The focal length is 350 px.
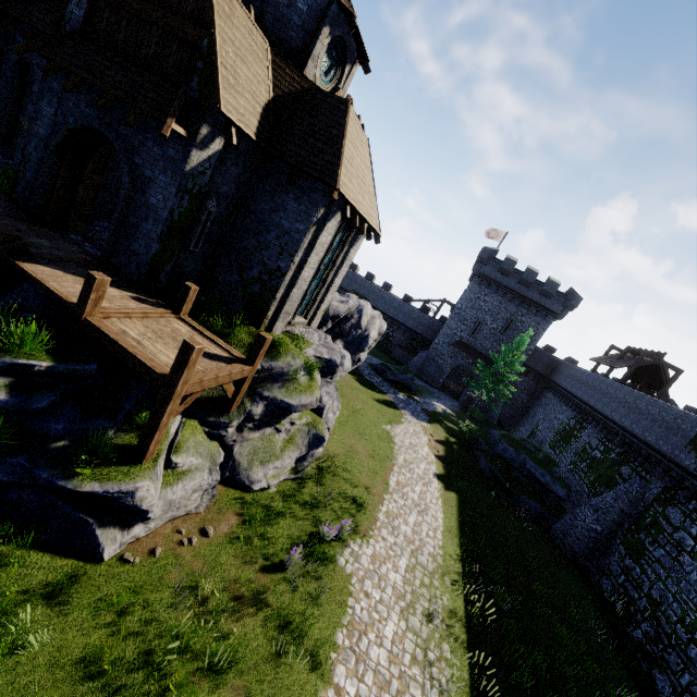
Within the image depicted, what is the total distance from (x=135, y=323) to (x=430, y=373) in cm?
3754

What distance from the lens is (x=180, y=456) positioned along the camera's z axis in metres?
9.25

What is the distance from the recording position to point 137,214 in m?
10.7

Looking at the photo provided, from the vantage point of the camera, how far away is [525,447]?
2630 centimetres

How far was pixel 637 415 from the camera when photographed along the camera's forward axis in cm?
2272

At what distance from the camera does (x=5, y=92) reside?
15.7m

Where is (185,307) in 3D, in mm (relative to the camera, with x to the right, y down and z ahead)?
(-5165, -1295, 11055)

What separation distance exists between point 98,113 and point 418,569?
18.4 m

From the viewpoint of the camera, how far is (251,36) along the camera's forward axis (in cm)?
1112

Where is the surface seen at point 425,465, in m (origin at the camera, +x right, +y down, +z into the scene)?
(4.55, 6.94, 20.66)

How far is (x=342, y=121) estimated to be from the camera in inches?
495

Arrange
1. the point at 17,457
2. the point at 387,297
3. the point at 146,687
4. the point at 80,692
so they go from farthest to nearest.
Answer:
the point at 387,297, the point at 17,457, the point at 146,687, the point at 80,692

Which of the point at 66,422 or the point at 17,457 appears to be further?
the point at 66,422

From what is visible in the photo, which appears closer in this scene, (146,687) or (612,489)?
(146,687)

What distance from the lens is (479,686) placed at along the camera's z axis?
9.62m

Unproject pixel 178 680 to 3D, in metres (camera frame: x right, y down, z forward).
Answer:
(-3.18, 6.18, 6.50)

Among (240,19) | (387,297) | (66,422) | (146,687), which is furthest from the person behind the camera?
(387,297)

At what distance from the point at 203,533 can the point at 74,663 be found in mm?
3488

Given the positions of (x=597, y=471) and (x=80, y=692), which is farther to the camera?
(x=597, y=471)

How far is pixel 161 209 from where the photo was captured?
1040cm

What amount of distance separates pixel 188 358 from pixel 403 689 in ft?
31.1

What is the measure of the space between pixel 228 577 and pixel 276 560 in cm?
150

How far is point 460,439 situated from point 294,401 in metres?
20.7
